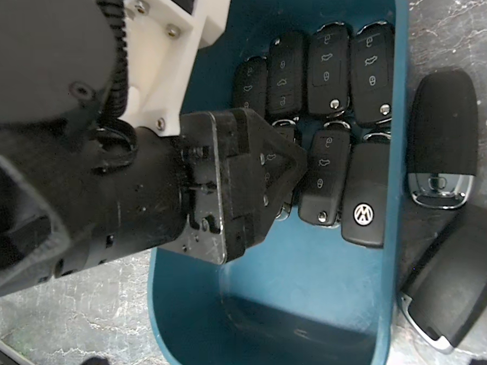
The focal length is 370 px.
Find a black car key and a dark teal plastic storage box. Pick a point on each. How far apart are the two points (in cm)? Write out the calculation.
Black car key: at (375, 40), depth ≈ 24.5 cm
Dark teal plastic storage box: at (274, 325), depth ≈ 26.2 cm
Offset across the image ≈ 19.7 cm
Depth offset = 26.2 - 24.5 = 1.7 cm
Distance = sqrt(offset across the image^2 + depth offset^2) = sqrt(19.7^2 + 1.7^2) = 19.8 cm
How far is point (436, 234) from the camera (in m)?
0.23
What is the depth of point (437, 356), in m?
0.21
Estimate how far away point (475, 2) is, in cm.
23.5
